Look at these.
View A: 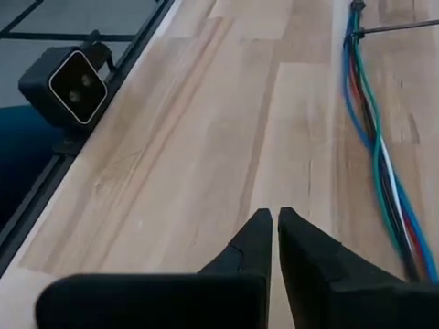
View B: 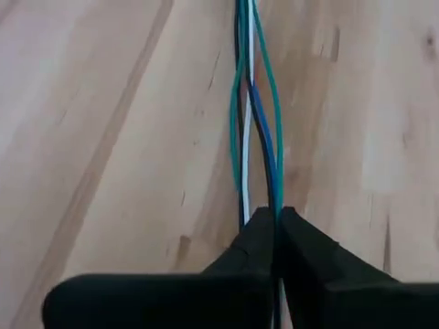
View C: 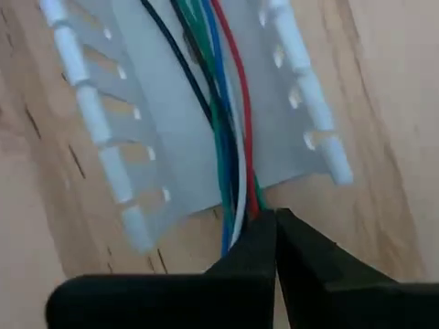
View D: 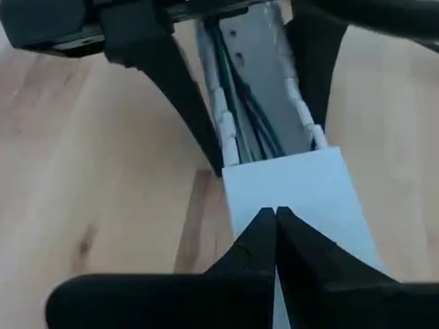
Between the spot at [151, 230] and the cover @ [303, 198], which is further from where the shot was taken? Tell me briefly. Farther: the spot at [151, 230]
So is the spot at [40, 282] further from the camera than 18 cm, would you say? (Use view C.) no
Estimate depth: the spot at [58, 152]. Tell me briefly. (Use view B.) Maybe 15.0 cm.
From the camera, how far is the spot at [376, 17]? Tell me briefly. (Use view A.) Maybe 27.8 cm.
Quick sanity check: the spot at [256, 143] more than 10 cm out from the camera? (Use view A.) yes
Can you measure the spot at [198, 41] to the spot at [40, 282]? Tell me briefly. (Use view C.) Looks like 10.6 cm.
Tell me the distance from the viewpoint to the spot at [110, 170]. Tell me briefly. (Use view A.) Around 22.7 cm.
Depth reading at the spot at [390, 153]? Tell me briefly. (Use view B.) Roughly 17.0 cm from the viewpoint.
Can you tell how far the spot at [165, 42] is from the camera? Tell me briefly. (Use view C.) Its depth is about 10.7 cm.
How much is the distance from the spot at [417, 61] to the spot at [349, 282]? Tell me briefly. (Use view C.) My estimate is 8.5 cm.
